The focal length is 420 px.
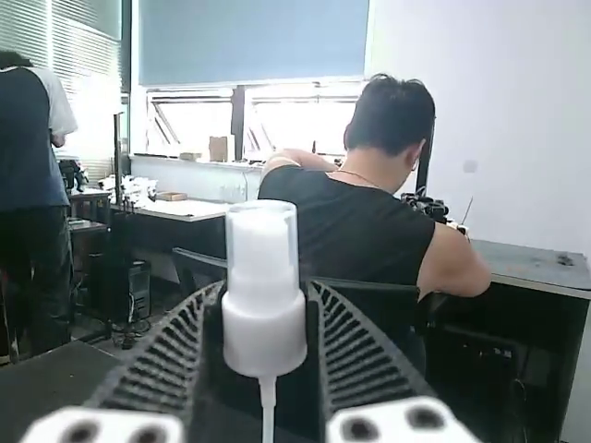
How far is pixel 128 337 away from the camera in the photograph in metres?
2.09

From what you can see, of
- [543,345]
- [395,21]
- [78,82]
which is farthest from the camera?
[78,82]

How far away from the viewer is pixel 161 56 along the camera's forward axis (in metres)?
2.81

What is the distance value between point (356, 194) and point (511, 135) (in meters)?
1.31

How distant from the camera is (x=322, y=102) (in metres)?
2.35

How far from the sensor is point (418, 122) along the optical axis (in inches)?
31.66

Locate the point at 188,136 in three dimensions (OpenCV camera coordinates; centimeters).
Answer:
(-67.4, -54.4, 281.2)

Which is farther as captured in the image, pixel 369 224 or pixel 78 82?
pixel 78 82

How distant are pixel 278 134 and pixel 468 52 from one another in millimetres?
1107

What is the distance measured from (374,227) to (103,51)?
8.937 feet

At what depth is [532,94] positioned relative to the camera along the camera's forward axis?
5.591 ft

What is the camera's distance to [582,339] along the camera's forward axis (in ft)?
4.69

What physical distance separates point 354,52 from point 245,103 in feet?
2.42

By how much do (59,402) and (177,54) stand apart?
2562mm

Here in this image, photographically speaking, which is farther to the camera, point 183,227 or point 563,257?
point 183,227

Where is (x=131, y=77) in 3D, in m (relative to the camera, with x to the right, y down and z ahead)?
(-1.090, -0.970, 2.910)

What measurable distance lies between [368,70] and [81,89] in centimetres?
184.9

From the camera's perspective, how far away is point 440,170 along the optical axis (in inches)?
76.97

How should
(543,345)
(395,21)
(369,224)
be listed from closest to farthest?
(369,224)
(543,345)
(395,21)

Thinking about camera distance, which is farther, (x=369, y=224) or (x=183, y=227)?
(x=183, y=227)

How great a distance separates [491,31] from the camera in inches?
69.54

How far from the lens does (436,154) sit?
1.97m

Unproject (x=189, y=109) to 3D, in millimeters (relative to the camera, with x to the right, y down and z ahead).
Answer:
(-658, -713, 2774)
